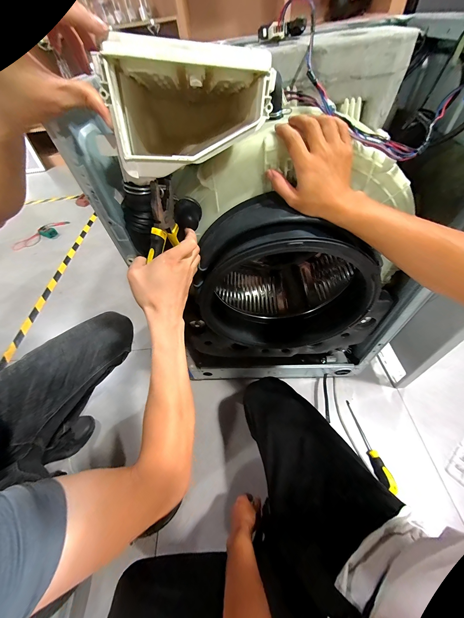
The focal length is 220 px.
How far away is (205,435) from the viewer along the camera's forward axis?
0.73 m

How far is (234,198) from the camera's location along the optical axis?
0.38 meters

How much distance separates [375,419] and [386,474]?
149 mm

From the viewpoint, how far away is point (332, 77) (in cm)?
36.7

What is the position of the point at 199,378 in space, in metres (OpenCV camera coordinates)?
(-0.118, 0.253, 0.815)

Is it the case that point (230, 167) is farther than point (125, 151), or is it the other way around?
point (230, 167)

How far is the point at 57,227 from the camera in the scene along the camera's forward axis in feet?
5.27

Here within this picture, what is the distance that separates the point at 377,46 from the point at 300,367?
72.8cm

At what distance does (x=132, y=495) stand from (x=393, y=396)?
814 mm

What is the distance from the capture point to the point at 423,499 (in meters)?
0.57

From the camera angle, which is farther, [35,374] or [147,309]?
[35,374]

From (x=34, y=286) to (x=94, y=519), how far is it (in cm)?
145.3

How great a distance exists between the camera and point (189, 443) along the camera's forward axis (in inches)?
13.03

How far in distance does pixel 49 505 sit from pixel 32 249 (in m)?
1.65

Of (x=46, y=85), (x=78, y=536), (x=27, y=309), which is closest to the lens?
(x=46, y=85)

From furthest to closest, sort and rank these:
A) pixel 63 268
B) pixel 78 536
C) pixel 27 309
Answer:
pixel 63 268
pixel 27 309
pixel 78 536

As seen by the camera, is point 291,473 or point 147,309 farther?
point 291,473

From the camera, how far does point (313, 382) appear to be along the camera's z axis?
0.81 meters

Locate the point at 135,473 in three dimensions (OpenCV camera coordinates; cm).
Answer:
(-12.4, 21.1, 28.8)

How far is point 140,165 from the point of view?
261 millimetres

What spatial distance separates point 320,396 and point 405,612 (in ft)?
1.97

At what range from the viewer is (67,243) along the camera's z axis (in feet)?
5.10

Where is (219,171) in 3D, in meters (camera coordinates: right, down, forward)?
(-0.019, -0.219, 0.357)
